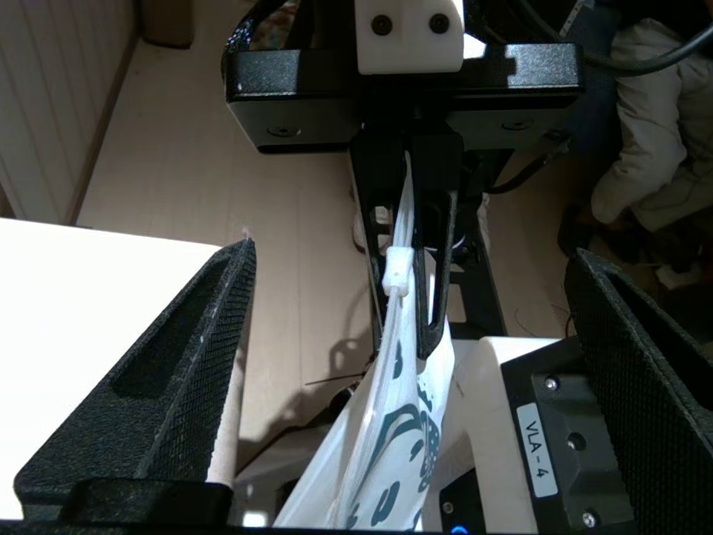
What distance separates the spot at [471, 509] from the camera in cm? Roughly is fine. Number only. 42
Find the distance between the spot at [218, 30] and the camera. I need it in cm. Roughly is fine. Number only. 189
Which has the larger depth value, the spot at [676, 166] or the spot at [124, 311]? spot at [676, 166]
Estimate the camera's range to the spot at [41, 143]. I need it in cm. Roughly is fine. Number only. 105
